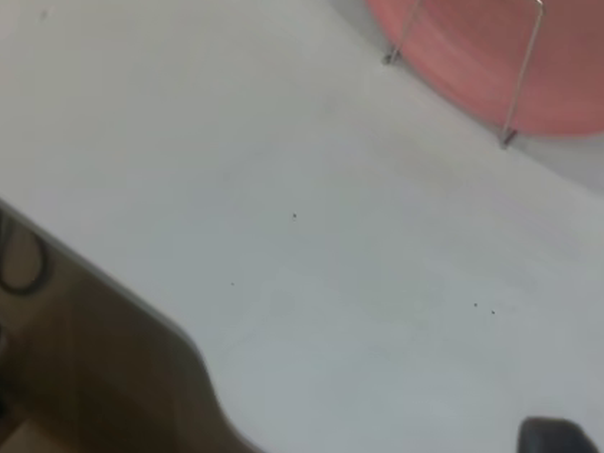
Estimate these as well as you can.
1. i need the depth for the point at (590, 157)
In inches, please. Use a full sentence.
Seen from the camera, the point at (590, 157) lies at a depth of 19 inches.
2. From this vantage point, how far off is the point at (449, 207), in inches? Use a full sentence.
The camera is separated from the point at (449, 207) by 18 inches.
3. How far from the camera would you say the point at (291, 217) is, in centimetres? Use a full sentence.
The estimated depth of the point at (291, 217) from the camera is 46 centimetres.
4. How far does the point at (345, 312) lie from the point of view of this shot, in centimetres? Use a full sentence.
Seen from the camera, the point at (345, 312) lies at a depth of 44 centimetres.
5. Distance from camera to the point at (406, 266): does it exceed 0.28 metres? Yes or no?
yes
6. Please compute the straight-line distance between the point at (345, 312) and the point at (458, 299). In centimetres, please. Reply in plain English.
Straight-line distance, the point at (345, 312) to the point at (458, 299): 6 centimetres.
